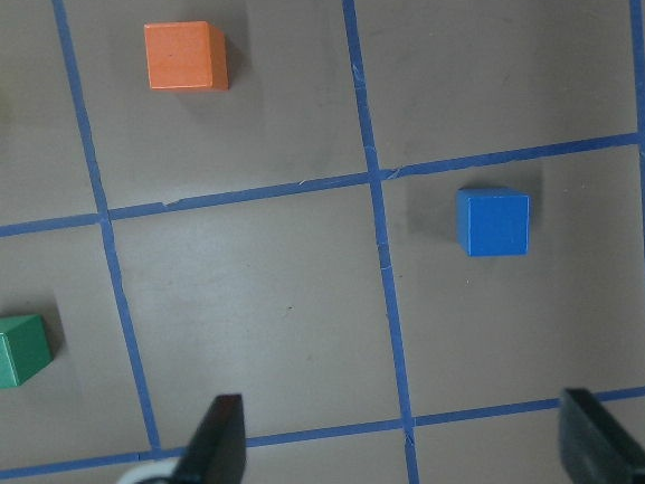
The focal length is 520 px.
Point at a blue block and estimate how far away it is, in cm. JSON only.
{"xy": [493, 216], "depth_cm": 41.4}
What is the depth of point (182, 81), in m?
0.400
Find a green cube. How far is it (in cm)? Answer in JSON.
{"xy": [26, 356], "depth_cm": 45.7}
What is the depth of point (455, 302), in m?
0.478
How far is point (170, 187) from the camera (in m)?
0.462
